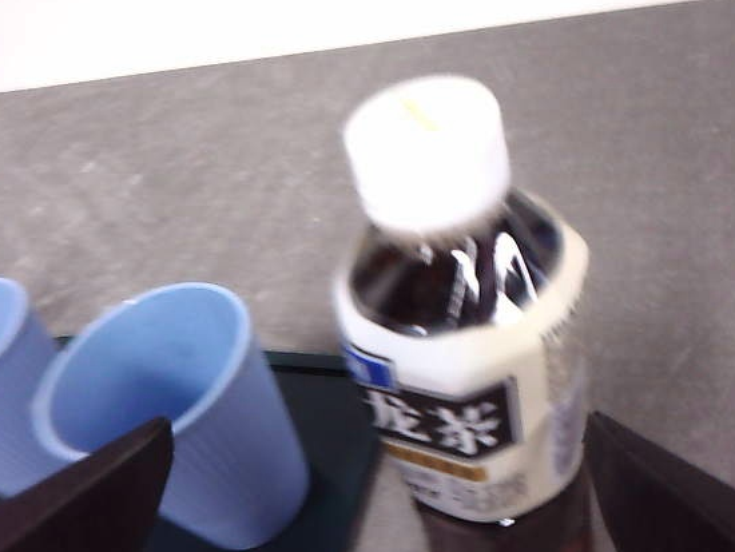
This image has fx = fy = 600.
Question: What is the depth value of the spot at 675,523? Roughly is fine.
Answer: approx. 9 cm

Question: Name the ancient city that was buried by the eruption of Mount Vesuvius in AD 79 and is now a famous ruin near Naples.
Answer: Pompeii

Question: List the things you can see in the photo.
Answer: I can see a bottle of dark liquid, two blue cups, a dark tray, a grey surface and the gripper's black fingers.

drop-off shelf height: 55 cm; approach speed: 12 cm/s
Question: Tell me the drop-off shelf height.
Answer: The drop-off shelf height is 55 cm.

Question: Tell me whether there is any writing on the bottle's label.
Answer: Yes, the bottle's label has writing on it.

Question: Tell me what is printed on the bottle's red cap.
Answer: The cap is white, with a small yellow mark.

